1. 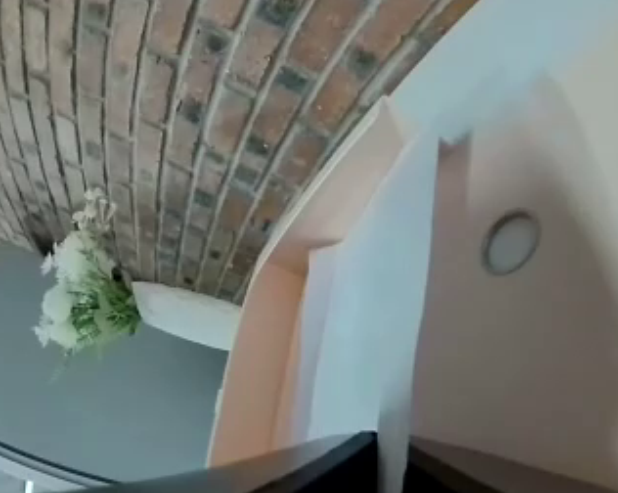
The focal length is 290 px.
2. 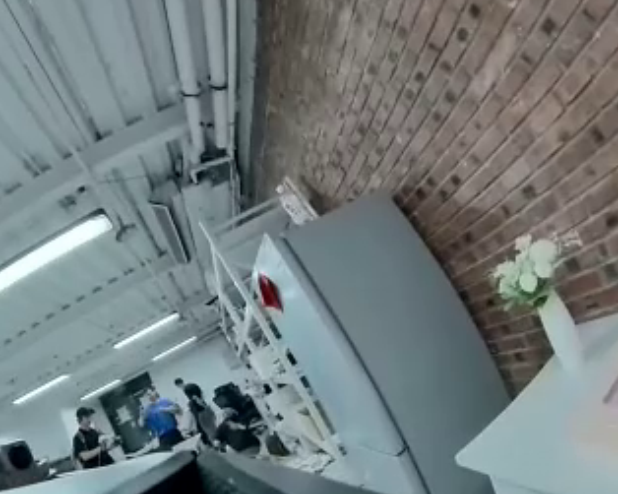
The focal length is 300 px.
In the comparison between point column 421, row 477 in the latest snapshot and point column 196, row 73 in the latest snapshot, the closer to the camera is point column 421, row 477 in the latest snapshot.
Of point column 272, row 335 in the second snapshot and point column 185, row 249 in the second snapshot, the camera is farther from point column 185, row 249 in the second snapshot.
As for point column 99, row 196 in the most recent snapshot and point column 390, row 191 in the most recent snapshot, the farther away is point column 99, row 196 in the most recent snapshot.
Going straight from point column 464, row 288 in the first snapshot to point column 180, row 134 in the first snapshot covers 50cm.
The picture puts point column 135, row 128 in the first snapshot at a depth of 48cm.
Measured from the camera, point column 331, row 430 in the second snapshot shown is 132cm away.
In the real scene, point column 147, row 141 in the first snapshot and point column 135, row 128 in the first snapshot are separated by 3cm, point to point.
